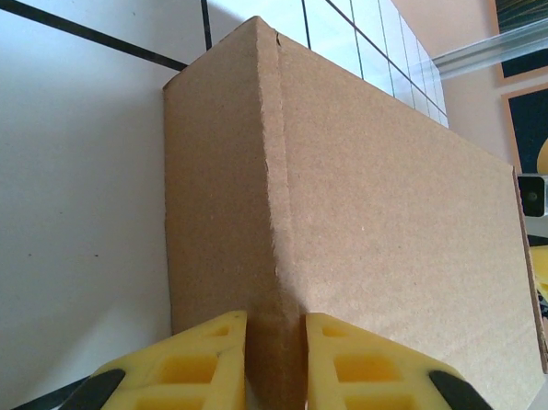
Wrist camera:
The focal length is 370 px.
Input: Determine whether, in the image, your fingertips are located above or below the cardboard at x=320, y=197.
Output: Below
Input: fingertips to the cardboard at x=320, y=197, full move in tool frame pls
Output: Right by 1.4 centimetres, up by 2.5 centimetres and forward by 2.9 centimetres
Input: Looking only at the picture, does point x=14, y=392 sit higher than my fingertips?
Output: No
